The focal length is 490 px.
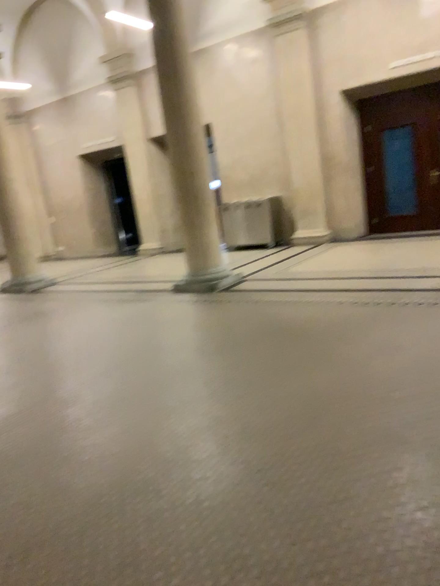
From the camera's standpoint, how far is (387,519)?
191 cm

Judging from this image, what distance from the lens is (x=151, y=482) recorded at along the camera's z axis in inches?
94.0

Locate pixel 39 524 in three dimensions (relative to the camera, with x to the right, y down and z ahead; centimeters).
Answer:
(-81, 107, 220)

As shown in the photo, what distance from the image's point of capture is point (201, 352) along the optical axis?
168 inches

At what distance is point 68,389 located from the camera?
382cm

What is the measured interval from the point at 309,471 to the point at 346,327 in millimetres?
2240

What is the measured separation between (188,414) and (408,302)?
9.10 ft

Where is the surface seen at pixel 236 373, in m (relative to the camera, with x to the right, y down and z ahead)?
(0.13, 0.65, 3.67)

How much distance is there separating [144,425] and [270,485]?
1044 mm

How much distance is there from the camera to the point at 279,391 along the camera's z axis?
3.23 meters

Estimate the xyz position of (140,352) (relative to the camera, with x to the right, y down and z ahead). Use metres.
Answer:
(-0.73, 0.61, 4.51)

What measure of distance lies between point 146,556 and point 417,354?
2422 millimetres

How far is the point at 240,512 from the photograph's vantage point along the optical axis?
81.7 inches

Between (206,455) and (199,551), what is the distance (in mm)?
697

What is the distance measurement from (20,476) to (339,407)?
1.83 meters

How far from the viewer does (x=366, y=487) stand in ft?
6.95

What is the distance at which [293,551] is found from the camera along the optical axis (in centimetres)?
181

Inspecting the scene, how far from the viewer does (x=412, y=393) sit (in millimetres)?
2932
